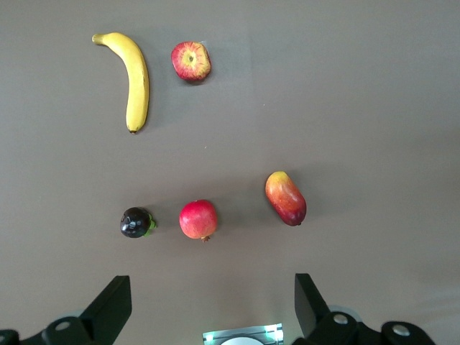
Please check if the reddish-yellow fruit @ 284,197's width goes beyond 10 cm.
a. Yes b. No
b
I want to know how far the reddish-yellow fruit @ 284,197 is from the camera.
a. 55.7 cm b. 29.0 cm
a
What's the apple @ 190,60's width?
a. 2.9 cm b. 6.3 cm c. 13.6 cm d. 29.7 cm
b
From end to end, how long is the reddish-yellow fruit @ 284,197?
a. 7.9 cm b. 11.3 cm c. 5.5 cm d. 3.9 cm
b
